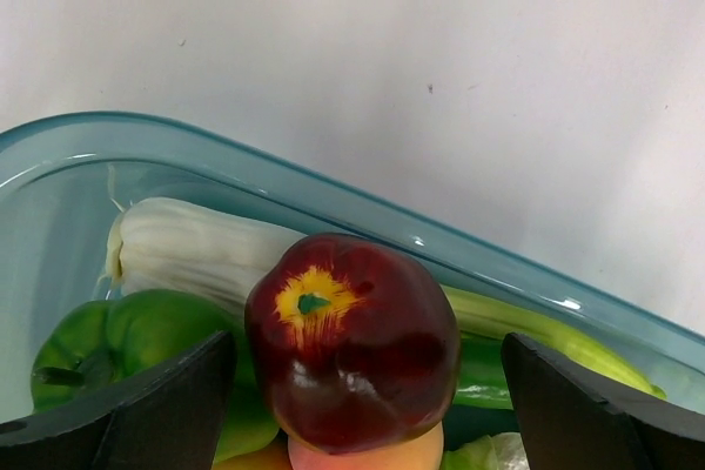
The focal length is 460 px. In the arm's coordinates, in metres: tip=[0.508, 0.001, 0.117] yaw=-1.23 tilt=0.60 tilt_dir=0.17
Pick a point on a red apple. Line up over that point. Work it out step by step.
Red apple: pixel (353, 341)
Going straight down, the gripper lands at: (371, 345)
Offset right in the picture ≈ -0.006 m
Offset up in the picture ≈ 0.009 m
Picture right, in the arm's axes = (cos(yaw), sin(yaw)) = (cos(-1.23), sin(-1.23)) = (0.334, -0.942)
Picture up, in the arm's axes = (-sin(yaw), cos(yaw)) = (0.942, 0.334)
Move = offset right × picture right + offset up × picture up = -0.006 × (0.334, -0.942) + 0.009 × (0.942, 0.334) = (0.006, 0.009) m
Goal = tip + move = (0.508, 0.001) + (0.006, 0.009) = (0.514, 0.010) m
Length of the move = √(0.006² + 0.009²) = 0.011 m
Lined up to begin with (within 0.02 m)? 0.011 < 0.02, so yes
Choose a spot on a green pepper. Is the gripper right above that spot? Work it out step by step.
Green pepper: pixel (129, 341)
Going straight down, the gripper lands at: (371, 345)
Offset right in the picture ≈ -0.080 m
Offset up in the picture ≈ -0.001 m
Picture right, in the arm's axes = (cos(yaw), sin(yaw)) = (cos(-1.23), sin(-1.23)) = (0.334, -0.942)
Picture up, in the arm's axes = (-sin(yaw), cos(yaw)) = (0.942, 0.334)
Move = offset right × picture right + offset up × picture up = -0.080 × (0.334, -0.942) + (-0.001) × (0.942, 0.334) = (-0.028, 0.075) m
Goal = tip + move = (0.508, 0.001) + (-0.028, 0.075) = (0.480, 0.076) m
Length of the move = √((-0.028)² + 0.075²) = 0.080 m
Lined up (within 0.02 m)? 0.080 ≥ 0.02, so no
